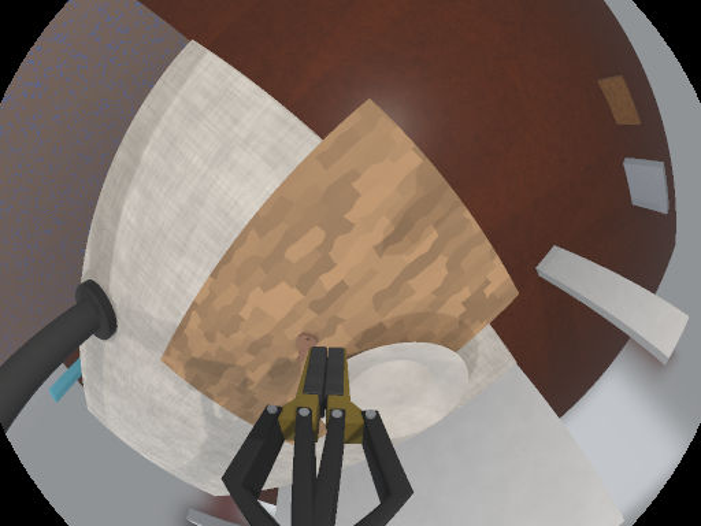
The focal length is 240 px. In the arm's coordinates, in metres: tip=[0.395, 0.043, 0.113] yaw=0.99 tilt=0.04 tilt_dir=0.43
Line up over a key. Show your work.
Key: at (304, 344)
Spot straight below the gripper: (330, 307)
Gap right in the picture: about -0.026 m
Gap up in the picture: about -0.041 m
Picture right, in the arm's axes = (cos(yaw), sin(yaw)) = (cos(0.99), sin(0.99)) = (0.549, 0.836)
Picture up, in the arm's axes = (-sin(yaw), cos(yaw)) = (-0.836, 0.549)
Move = gap right * picture right + gap up * picture up = -0.026 * (0.549, 0.836) + (-0.041) * (-0.836, 0.549) = (0.020, -0.044) m
Target = tip + move = (0.395, 0.043) + (0.020, -0.044) = (0.415, -0.001) m
Length of the move = sqrt(0.020^2 + (-0.044)^2) = 0.048 m
Lined up before moving (within 0.02 m)? 0.048 >= 0.02, so no
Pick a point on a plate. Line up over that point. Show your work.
Plate: at (407, 384)
Spot straight below the gripper: (330, 307)
Gap right in the picture: about 0.086 m
Gap up in the picture: about -0.103 m
Picture right, in the arm's axes = (cos(yaw), sin(yaw)) = (cos(0.99), sin(0.99)) = (0.549, 0.836)
Picture up, in the arm's axes = (-sin(yaw), cos(yaw)) = (-0.836, 0.549)
Move = gap right * picture right + gap up * picture up = 0.086 * (0.549, 0.836) + (-0.103) * (-0.836, 0.549) = (0.133, 0.015) m
Target = tip + move = (0.395, 0.043) + (0.133, 0.015) = (0.528, 0.058) m
Length of the move = sqrt(0.133^2 + 0.015^2) = 0.134 m
Lined up before moving (within 0.02 m)? 0.134 >= 0.02, so no
